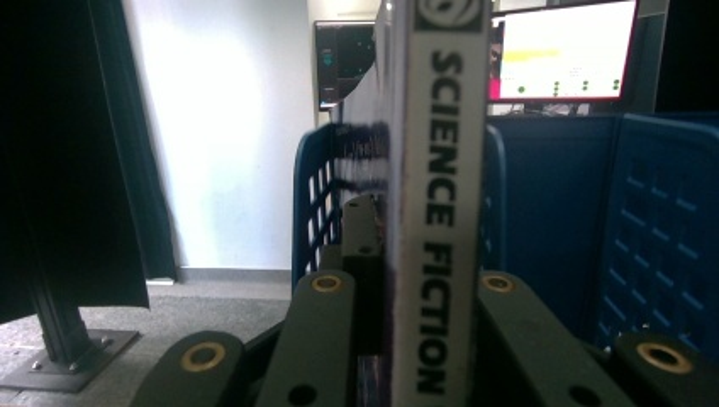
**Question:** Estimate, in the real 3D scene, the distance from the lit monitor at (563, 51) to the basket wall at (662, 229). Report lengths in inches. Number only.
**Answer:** 59.9

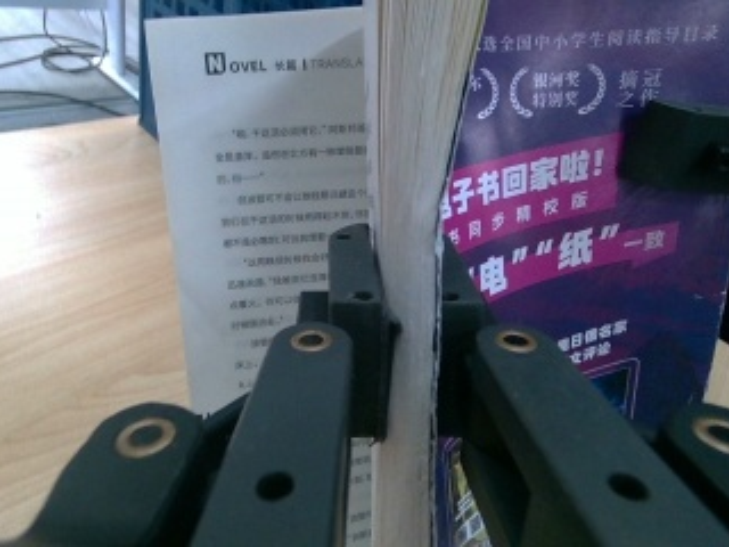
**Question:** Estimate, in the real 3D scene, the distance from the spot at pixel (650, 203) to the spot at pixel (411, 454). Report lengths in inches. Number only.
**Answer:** 4.8

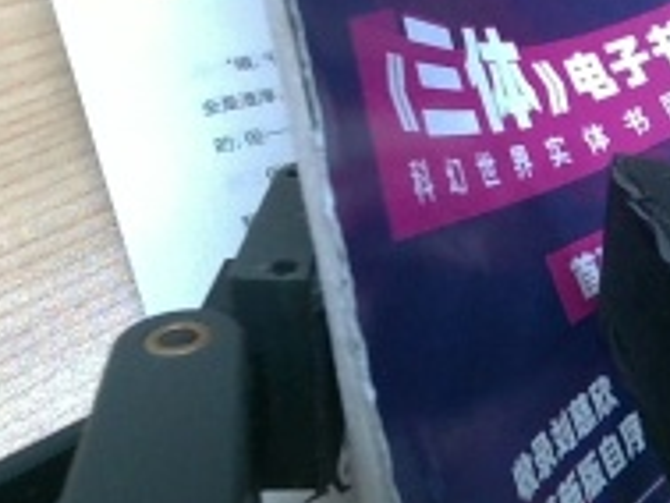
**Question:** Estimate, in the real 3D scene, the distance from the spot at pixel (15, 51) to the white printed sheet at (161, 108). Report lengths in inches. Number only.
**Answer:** 1.0

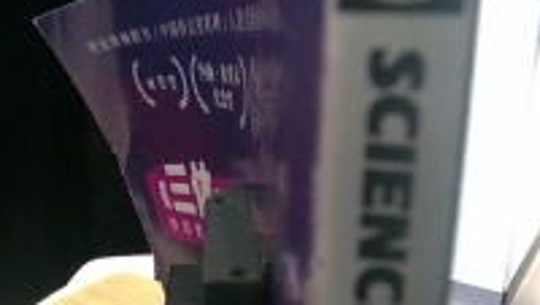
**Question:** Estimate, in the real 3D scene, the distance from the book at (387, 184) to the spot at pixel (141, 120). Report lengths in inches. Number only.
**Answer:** 5.3

